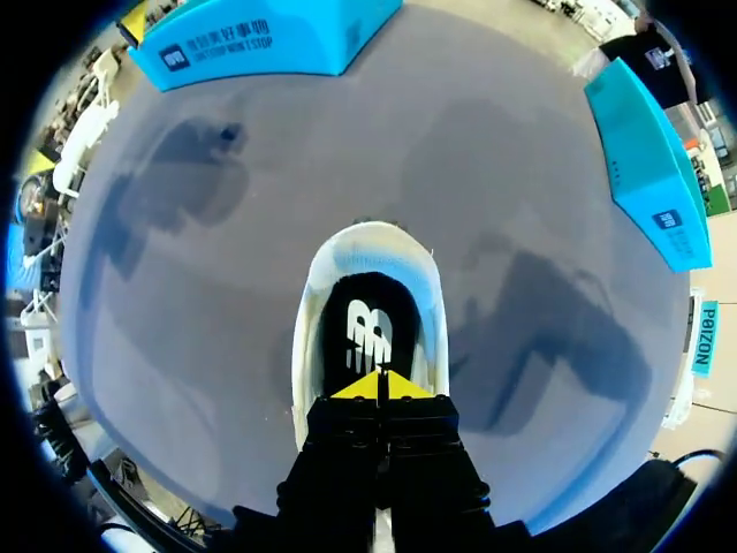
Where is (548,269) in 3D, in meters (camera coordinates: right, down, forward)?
(0.166, -0.014, 0.206)

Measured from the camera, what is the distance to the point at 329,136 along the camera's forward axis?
7.60 inches

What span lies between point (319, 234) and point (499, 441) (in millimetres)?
269

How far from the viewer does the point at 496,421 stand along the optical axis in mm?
195

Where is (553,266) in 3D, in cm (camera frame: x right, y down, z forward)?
(17.4, -1.7, 20.6)

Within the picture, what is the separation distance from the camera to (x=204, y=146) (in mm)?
181

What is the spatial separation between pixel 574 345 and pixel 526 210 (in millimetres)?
160

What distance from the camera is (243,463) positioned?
170 millimetres

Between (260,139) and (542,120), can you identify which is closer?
(260,139)

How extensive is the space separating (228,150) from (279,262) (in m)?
0.141

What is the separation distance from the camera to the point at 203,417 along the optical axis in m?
0.169

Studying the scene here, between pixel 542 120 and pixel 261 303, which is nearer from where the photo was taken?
pixel 261 303

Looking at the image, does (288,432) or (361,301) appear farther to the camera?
(288,432)

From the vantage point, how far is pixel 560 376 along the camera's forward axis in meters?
0.203

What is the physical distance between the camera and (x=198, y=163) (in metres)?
0.180

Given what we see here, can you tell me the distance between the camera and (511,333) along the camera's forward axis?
199 mm

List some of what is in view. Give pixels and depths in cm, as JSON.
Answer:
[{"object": "insole", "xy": [369, 332], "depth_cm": 14.7}]

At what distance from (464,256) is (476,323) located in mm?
58
